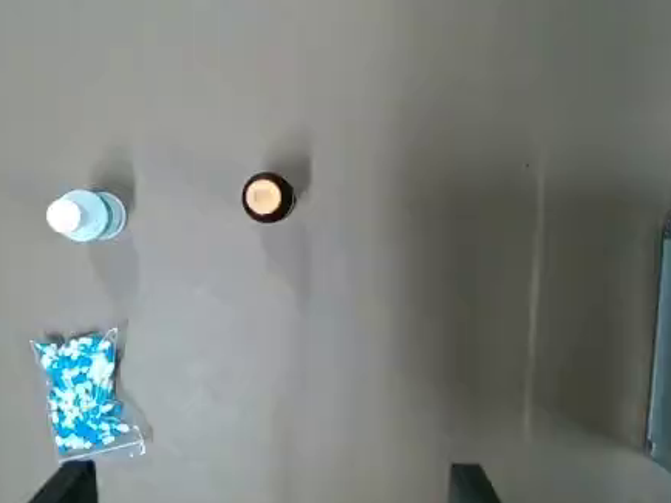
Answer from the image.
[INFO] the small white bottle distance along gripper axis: 373 mm
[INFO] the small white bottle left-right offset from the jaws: Left 191 mm
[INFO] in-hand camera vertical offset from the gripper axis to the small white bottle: Up 58 mm
